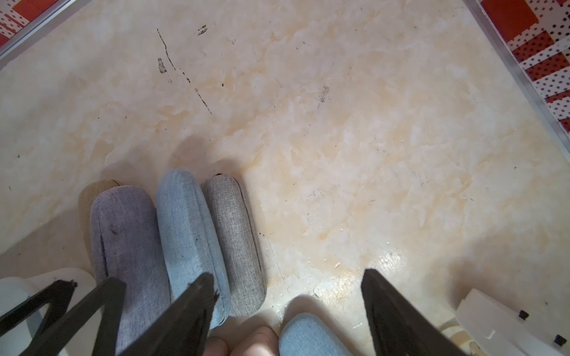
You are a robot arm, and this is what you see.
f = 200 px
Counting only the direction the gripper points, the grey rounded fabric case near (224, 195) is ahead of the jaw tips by 14 centimetres.
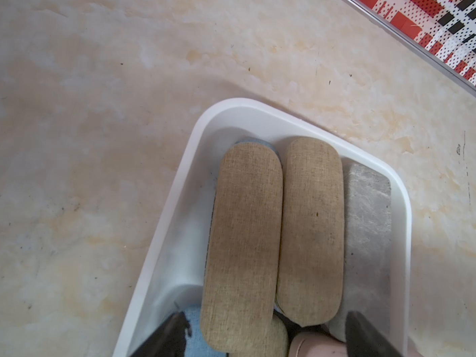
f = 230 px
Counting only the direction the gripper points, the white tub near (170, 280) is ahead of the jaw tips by 10 centimetres.
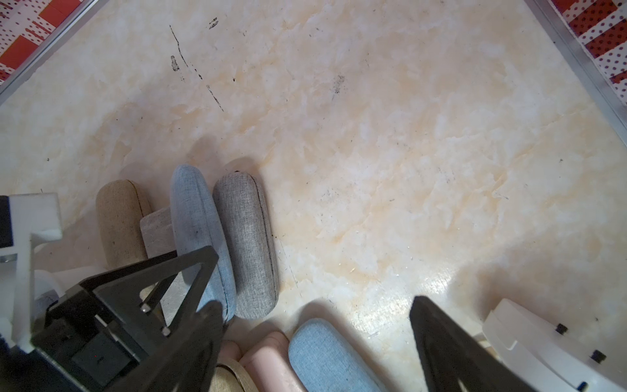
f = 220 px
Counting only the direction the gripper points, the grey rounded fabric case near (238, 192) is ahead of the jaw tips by 17 centimetres.
